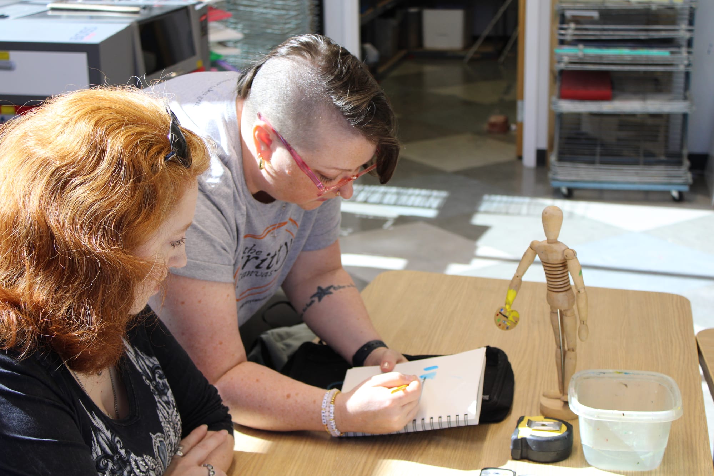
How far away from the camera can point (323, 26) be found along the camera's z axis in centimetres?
425

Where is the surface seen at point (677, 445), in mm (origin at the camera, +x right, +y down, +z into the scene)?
(477, 309, 1029)

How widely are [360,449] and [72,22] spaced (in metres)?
1.55

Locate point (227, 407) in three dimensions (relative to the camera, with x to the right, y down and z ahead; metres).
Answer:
(-0.21, 0.28, 1.13)

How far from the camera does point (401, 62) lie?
23.7ft

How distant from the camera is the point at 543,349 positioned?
4.34ft

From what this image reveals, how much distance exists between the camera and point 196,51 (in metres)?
2.43

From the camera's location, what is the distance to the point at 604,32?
3643 millimetres

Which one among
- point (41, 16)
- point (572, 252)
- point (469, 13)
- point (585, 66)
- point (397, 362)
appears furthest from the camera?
point (469, 13)

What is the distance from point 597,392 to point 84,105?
0.84 meters

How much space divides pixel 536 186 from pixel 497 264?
1.12 m

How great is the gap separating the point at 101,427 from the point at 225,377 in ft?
1.11

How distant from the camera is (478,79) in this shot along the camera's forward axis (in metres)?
6.42

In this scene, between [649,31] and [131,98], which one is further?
[649,31]

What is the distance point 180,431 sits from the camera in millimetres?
1056

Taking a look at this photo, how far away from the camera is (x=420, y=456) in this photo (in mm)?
1052

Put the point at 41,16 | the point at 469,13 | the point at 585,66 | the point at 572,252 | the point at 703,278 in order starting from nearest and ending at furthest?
the point at 572,252, the point at 41,16, the point at 703,278, the point at 585,66, the point at 469,13

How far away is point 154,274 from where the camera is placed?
816 millimetres

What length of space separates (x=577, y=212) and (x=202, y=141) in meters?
2.93

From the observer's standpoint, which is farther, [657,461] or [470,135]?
[470,135]

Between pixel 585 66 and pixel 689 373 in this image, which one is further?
pixel 585 66

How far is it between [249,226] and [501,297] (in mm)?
571

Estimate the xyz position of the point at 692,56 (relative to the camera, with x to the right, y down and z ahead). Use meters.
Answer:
(1.85, -1.00, 3.81)
